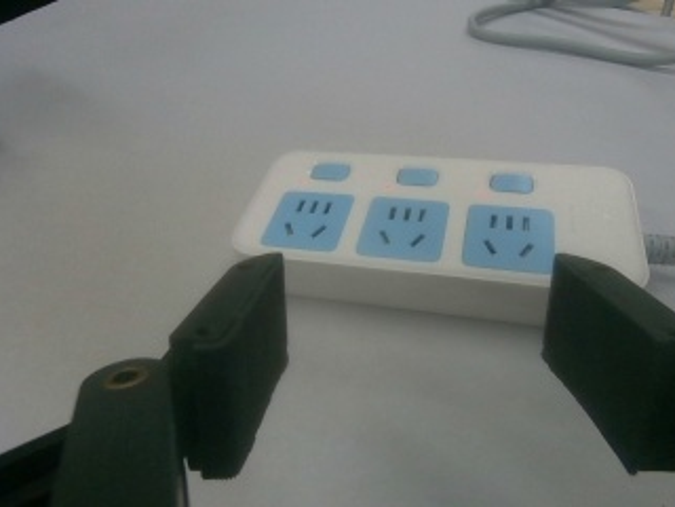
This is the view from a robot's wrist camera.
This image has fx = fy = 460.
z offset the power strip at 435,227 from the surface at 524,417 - 1.0 inches
